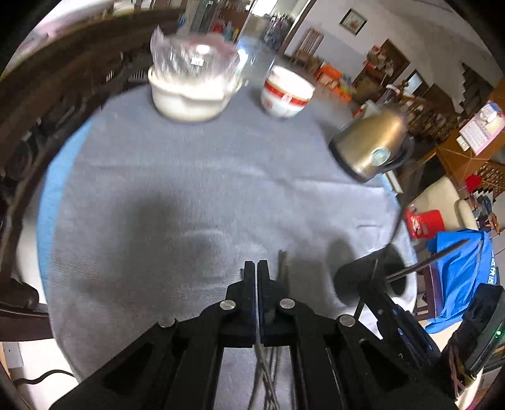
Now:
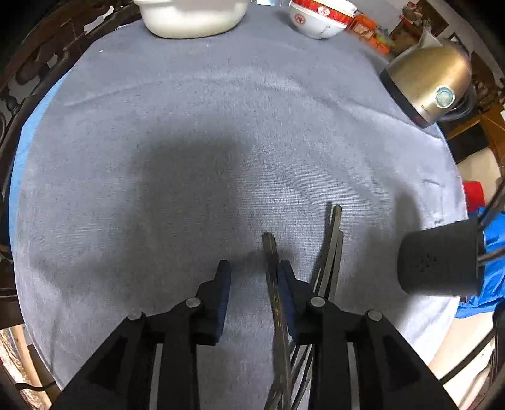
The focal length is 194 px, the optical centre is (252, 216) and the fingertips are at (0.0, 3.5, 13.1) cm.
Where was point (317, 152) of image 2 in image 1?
[273, 219]
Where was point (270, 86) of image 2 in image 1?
[243, 173]
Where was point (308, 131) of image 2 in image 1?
[267, 205]
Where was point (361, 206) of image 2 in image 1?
[303, 251]
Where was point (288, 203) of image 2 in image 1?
[254, 252]
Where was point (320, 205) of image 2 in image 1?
[274, 252]
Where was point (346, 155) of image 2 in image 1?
[293, 218]
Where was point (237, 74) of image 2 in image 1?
[222, 164]
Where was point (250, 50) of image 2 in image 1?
[230, 140]
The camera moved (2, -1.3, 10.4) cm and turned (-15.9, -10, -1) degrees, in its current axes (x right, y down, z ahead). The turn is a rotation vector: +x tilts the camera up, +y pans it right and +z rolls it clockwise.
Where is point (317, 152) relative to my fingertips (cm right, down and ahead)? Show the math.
Same point in image 1: (273, 219)
Lens distortion: too large to triangulate
Depth by eye ≈ 16.2 cm
Right of the camera ≈ 6.0 cm
Down from the camera ≈ -5.8 cm
From the fingertips = (right, down, depth) − fingertips = (6.0, -5.8, 16.2) − (0.0, 3.5, 13.1) = (6.0, -9.3, 3.1) cm
Between the fingers? no
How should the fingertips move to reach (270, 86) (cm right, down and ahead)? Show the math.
Same point in image 1: (243, 173)
Lens distortion: too large to triangulate
Depth by eye ≈ 17.0 cm
Right of the camera ≈ 1.9 cm
Down from the camera ≈ -13.6 cm
From the fingertips = (right, down, depth) − fingertips = (1.9, -13.6, 17.0) − (0.0, 3.5, 13.1) = (1.9, -17.1, 3.9) cm
Between the fingers? no
